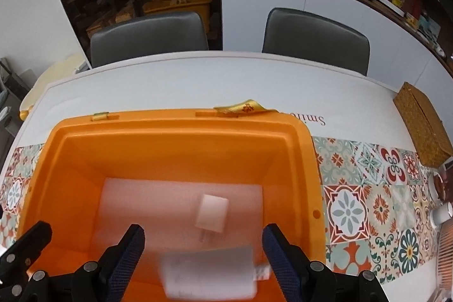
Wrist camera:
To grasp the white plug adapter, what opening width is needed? Approximately 3.7 cm.
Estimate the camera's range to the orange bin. Approximately 15.2 cm.
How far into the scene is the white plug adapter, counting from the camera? Approximately 24.7 cm.
